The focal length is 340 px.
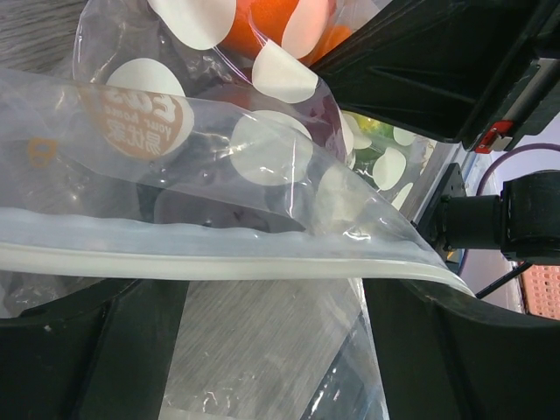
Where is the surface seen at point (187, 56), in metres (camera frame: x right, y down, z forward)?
(-0.035, -0.059, 0.130)

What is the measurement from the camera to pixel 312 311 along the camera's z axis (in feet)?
0.799

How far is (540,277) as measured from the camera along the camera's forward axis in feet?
2.548

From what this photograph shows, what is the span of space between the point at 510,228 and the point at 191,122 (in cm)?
35.3

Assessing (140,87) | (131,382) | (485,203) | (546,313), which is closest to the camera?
(131,382)

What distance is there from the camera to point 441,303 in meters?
0.082

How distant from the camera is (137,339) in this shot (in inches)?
3.70

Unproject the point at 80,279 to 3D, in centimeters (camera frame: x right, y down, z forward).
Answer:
(-8.0, 2.7, 13.7)

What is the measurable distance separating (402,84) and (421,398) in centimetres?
12.8

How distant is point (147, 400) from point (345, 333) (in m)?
0.198

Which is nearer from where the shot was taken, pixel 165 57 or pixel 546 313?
pixel 165 57

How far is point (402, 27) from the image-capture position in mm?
135

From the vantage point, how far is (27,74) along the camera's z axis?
0.405 ft

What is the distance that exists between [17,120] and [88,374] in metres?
0.096

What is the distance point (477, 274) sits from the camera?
0.546m

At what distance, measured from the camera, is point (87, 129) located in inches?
4.25

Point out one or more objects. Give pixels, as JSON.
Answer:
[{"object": "white zip strip", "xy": [218, 262]}]

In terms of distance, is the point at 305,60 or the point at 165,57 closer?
the point at 165,57
